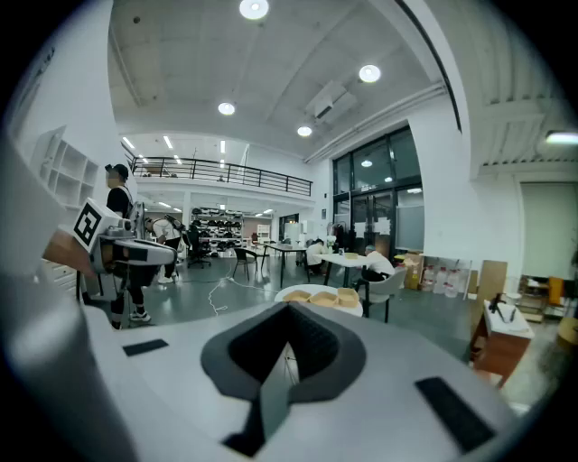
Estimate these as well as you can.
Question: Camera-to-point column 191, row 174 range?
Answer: 430 cm

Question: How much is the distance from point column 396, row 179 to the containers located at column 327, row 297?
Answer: 453 cm

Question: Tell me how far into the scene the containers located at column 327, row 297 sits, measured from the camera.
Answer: 76 cm

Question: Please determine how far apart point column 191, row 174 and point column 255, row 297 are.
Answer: 508 cm

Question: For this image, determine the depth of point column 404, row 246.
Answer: 323 cm

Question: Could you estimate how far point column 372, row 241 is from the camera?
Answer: 413 cm

